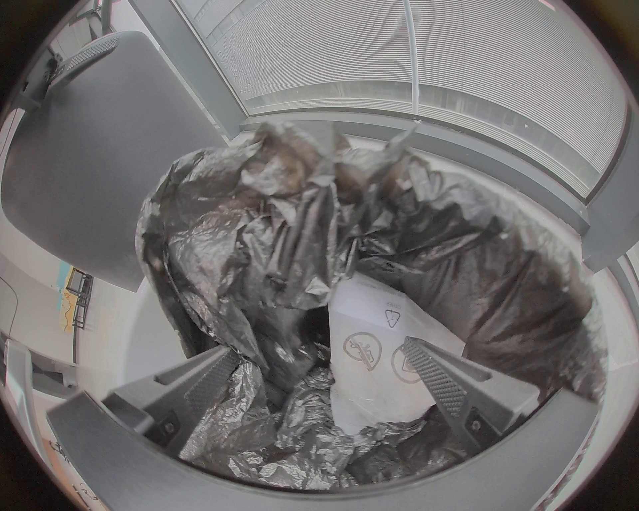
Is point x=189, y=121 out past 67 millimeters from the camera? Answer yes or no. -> Yes.
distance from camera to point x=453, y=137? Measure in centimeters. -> 29.5 centimeters.
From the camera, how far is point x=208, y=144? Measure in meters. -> 0.184 meters.
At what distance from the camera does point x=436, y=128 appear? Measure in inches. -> 12.6 inches.
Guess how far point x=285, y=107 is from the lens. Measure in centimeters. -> 60.0 centimeters.
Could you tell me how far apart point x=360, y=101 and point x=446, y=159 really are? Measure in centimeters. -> 31.6 centimeters.
